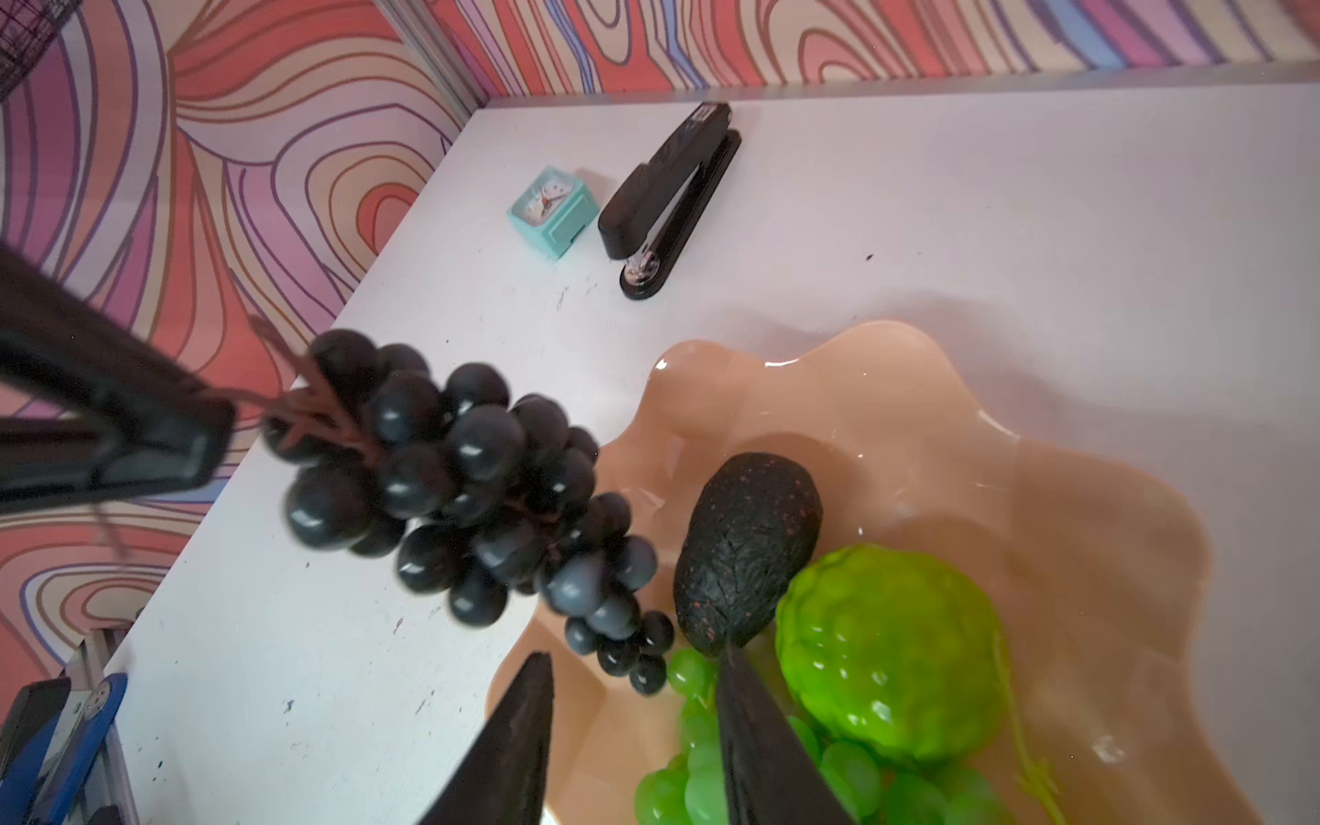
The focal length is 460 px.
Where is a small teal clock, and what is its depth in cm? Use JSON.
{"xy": [552, 210], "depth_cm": 39.2}
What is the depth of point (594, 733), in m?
0.21
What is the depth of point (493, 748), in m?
0.07
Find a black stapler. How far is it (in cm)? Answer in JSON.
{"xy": [698, 150], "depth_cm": 34.0}
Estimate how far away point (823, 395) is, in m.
0.22
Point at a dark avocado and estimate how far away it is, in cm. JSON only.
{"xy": [753, 528], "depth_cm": 18.8}
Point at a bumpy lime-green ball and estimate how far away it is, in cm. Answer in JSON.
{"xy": [887, 623], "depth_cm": 14.5}
